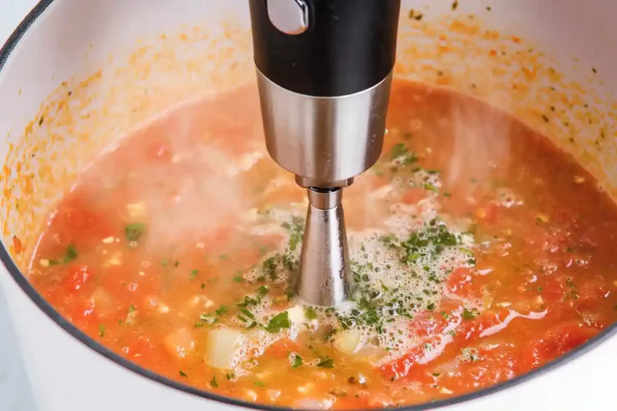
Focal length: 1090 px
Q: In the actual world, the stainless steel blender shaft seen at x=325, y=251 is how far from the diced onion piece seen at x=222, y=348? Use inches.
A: About 2.7 inches.
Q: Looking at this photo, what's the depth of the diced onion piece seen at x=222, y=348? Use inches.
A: That's 20.3 inches.
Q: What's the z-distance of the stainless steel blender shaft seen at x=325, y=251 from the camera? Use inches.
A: Roughly 19.8 inches from the viewpoint.
